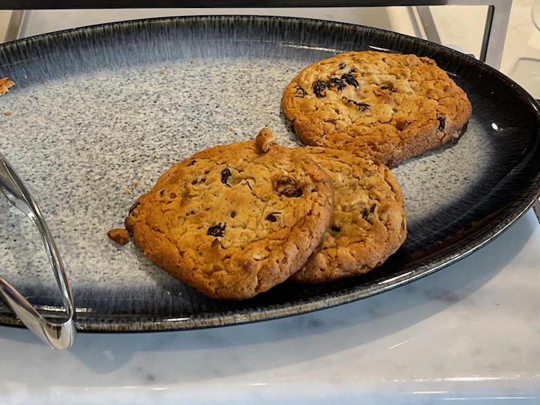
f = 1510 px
In this picture, how far from the camera is the chocolate chip cookie seen at (234,217)? I need it in mm. No need to be exact.
Answer: 702 mm
Tell me if the oval speckled plate seen at (117,153) is nearer to the camera than 430 mm. Return a boolean.
Answer: False
What's the distance to the spot at (528,168) from the camera position? I need it in mm. No need to be exact.
Answer: 754 mm
Give me the depth of the spot at (147,153). I need it in mm. No need to be exact.
Answer: 783 mm
Along the viewing direction, how far away is the spot at (335,303)? I need it in mm. No need to be exact.
Answer: 677 mm
